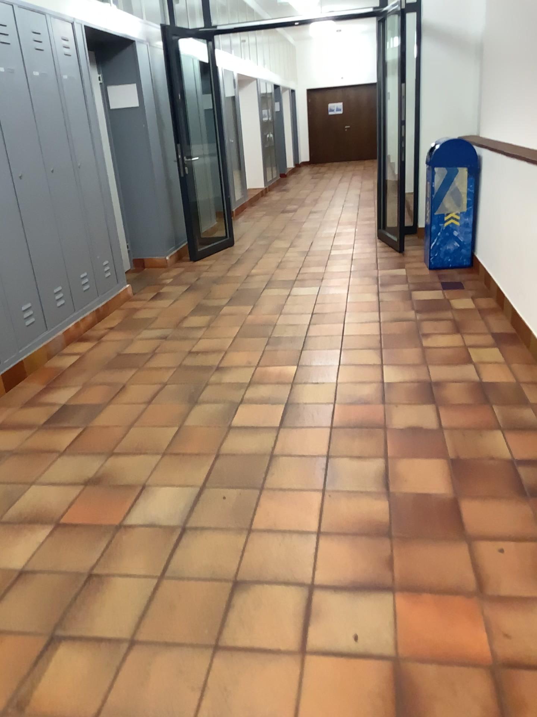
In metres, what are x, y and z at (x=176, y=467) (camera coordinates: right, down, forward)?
(-0.39, 0.51, 2.56)

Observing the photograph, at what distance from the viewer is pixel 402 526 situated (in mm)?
2076

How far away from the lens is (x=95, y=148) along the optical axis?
4758 millimetres

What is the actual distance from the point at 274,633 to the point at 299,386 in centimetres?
166

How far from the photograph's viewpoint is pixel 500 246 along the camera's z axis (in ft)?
14.3

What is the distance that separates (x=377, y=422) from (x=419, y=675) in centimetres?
136

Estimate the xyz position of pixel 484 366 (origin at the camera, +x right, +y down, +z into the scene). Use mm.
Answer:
(1192, 89, 3264)

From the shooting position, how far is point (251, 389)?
323 centimetres

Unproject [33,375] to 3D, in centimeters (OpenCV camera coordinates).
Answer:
(-144, 15, 364)

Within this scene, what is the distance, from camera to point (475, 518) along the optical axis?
82.4 inches

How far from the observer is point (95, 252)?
15.6 feet

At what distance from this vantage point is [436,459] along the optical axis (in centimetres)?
245

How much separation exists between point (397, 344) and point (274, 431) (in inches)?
49.0

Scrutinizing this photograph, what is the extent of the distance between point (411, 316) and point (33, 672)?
3.21 metres

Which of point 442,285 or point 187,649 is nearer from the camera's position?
point 187,649

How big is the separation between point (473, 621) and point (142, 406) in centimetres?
199

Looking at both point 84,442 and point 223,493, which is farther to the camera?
point 84,442

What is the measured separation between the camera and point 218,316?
4.45 meters

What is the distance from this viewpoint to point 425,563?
6.23ft

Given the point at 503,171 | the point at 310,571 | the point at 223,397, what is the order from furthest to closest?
1. the point at 503,171
2. the point at 223,397
3. the point at 310,571

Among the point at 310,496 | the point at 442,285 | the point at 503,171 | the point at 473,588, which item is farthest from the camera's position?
the point at 442,285

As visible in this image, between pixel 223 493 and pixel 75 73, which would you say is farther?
pixel 75 73

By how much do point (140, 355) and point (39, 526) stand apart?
171cm
